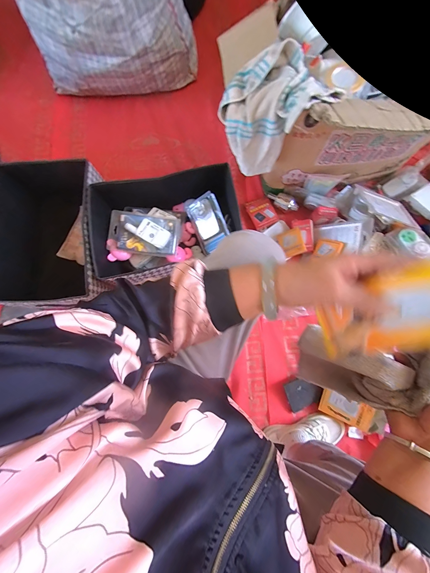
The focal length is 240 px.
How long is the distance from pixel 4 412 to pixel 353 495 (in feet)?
1.247

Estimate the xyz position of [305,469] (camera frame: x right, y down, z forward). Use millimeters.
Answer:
(150, 303, 399)

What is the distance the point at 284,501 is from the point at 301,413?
56.2cm

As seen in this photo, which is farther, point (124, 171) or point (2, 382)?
point (124, 171)

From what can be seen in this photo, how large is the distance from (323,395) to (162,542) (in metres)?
0.705

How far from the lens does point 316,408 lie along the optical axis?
74.0cm

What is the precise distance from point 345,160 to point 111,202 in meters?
0.700

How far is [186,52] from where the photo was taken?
2.835 ft

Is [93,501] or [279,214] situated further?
[279,214]

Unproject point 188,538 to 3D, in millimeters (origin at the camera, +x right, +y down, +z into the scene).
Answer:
(-18, 173, 165)

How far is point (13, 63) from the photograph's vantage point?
96.8cm

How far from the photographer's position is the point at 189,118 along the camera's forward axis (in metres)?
0.953

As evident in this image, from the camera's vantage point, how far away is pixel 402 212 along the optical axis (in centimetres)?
78.5

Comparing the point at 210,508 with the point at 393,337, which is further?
the point at 393,337

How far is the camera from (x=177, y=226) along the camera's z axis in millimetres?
748

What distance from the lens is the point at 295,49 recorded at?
0.505 metres

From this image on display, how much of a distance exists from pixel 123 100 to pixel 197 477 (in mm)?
1210

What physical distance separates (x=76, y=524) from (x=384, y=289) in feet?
0.898

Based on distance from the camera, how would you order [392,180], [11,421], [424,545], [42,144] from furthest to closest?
[42,144], [392,180], [424,545], [11,421]

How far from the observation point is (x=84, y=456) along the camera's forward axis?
0.449ft

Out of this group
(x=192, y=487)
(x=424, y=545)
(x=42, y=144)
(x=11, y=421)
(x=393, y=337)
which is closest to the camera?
(x=11, y=421)

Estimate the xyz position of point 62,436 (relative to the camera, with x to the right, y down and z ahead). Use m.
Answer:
(-0.080, 0.079, 0.127)

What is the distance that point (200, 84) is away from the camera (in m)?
0.971
